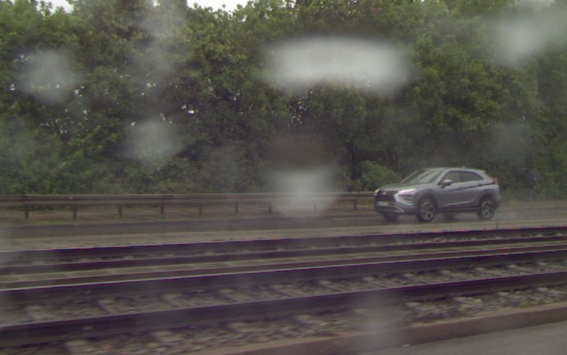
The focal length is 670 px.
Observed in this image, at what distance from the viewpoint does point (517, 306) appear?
6.65m

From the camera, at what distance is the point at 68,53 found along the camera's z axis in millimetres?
22967

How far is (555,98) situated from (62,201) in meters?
32.8

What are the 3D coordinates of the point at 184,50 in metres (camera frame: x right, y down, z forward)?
(-3.64, -4.44, 24.40)

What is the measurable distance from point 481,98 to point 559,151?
29.9 feet

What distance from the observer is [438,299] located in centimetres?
725

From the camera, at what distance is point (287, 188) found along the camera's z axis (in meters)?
27.3

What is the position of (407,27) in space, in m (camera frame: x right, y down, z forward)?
(6.76, -7.88, 36.93)

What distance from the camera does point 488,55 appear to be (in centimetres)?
3499

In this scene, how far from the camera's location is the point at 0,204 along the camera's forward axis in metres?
17.3

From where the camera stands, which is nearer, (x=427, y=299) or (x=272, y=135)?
(x=427, y=299)

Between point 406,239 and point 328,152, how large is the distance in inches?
676

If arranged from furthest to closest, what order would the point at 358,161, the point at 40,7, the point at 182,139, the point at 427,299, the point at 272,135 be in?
the point at 358,161
the point at 272,135
the point at 182,139
the point at 40,7
the point at 427,299

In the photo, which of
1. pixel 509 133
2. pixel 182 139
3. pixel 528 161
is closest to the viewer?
pixel 182 139

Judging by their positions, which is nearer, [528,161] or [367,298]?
[367,298]

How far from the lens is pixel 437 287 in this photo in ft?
23.7

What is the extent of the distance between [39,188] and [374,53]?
16.7 meters

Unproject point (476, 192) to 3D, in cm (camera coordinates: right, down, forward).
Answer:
(614, 45, 2171)

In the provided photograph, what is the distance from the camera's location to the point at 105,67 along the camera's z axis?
2582 centimetres

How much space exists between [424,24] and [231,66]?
46.0ft

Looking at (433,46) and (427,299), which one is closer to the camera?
(427,299)

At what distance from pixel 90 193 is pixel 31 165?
2.16 metres

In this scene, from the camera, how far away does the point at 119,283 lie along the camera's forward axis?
24.9ft
